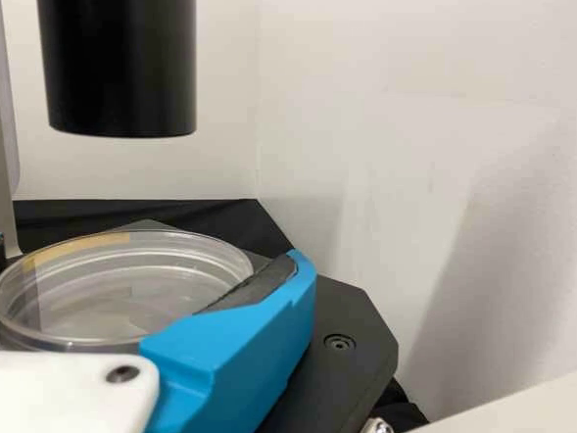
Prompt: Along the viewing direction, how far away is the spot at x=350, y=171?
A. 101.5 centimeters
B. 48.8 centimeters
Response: B

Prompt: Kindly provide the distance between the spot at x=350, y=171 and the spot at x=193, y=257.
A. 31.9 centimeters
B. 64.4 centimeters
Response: A

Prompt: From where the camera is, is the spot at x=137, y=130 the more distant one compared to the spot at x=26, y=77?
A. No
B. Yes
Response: A

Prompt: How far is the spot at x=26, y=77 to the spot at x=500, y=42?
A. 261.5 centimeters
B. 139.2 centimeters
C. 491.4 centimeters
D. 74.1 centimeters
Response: D

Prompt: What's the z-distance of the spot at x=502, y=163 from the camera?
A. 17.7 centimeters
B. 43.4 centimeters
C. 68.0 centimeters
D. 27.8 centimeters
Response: D

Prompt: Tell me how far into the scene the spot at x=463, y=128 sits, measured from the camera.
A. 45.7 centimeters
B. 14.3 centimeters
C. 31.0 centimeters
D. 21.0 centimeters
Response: C

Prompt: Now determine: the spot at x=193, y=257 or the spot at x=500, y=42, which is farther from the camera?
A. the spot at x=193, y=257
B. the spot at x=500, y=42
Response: B

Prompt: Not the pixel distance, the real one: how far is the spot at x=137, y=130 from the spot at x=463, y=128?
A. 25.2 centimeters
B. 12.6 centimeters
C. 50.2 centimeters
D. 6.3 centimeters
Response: A

